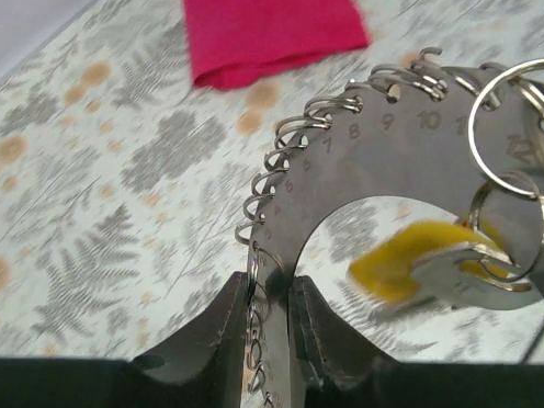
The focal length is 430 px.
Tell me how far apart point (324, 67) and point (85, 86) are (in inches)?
12.38

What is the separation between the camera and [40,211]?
1.614 ft

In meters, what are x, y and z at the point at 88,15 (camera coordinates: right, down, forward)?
(-0.270, -0.276, 0.643)

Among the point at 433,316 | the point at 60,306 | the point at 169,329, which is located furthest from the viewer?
the point at 60,306

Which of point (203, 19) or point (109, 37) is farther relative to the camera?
point (109, 37)

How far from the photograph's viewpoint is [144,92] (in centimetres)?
55.1

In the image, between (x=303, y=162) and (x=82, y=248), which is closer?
(x=303, y=162)

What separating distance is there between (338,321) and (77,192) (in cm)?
46.7

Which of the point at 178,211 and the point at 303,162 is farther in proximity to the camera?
the point at 178,211

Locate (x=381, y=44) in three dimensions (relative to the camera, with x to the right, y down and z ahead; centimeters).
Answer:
(13.2, -19.2, 52.3)

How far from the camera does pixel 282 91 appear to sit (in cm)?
51.3

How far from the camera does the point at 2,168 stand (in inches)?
20.97

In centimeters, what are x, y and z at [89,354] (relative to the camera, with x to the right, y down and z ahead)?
(-17.6, 14.5, 40.2)

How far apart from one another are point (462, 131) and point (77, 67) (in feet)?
2.001

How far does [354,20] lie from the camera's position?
52.5 centimetres

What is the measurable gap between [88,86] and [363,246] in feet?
1.372

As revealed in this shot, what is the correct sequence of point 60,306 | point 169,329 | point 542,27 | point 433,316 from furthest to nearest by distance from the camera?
1. point 542,27
2. point 60,306
3. point 169,329
4. point 433,316

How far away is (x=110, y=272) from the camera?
0.440 meters

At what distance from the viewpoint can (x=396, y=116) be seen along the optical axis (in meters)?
0.105

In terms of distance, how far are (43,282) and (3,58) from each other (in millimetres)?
360

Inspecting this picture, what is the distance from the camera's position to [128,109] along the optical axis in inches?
21.34

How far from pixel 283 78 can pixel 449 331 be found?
337mm

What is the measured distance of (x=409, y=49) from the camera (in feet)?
1.676
